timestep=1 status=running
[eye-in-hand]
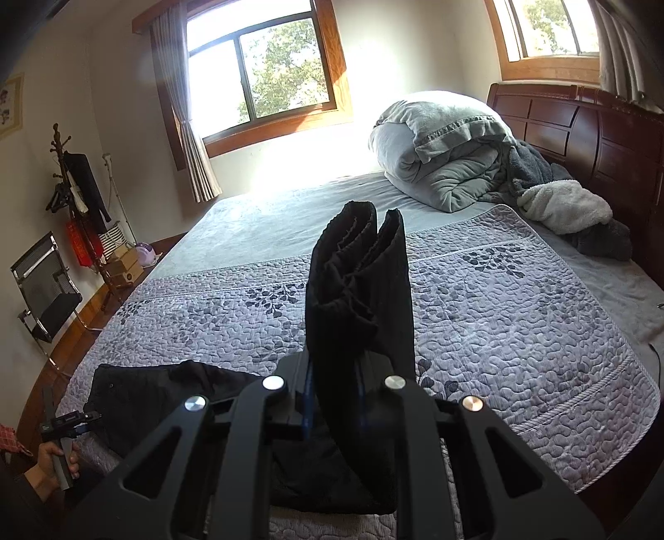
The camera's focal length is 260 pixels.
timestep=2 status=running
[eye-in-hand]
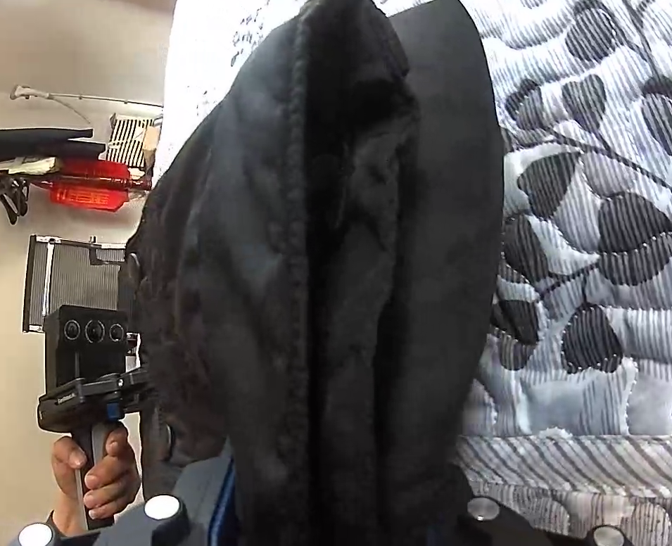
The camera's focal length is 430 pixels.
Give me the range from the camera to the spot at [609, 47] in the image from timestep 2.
The spot at [609, 47] in the image from timestep 2 appears at a camera distance of 102 mm.
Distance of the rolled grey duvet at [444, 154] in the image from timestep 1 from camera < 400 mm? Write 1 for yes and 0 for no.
0
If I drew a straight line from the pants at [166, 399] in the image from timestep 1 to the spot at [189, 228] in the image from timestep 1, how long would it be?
A string stretched from the pants at [166, 399] in the image from timestep 1 to the spot at [189, 228] in the image from timestep 1 would measure 2396 mm.
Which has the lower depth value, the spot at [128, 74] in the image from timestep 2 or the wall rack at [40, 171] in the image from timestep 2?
Of the spot at [128, 74] in the image from timestep 2 and the wall rack at [40, 171] in the image from timestep 2, nearest the camera position is the wall rack at [40, 171] in the image from timestep 2.
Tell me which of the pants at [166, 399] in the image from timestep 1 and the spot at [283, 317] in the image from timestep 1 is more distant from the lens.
Ranking the pants at [166, 399] in the image from timestep 1 and the spot at [283, 317] in the image from timestep 1 by depth, the farther comes out as the spot at [283, 317] in the image from timestep 1.
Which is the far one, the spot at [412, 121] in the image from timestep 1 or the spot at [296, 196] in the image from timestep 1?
Given the spot at [412, 121] in the image from timestep 1 and the spot at [296, 196] in the image from timestep 1, the farther one from the lens is the spot at [296, 196] in the image from timestep 1.
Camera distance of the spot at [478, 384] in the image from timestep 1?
Along the camera's viewing axis, the spot at [478, 384] in the image from timestep 1 is 335 mm out.
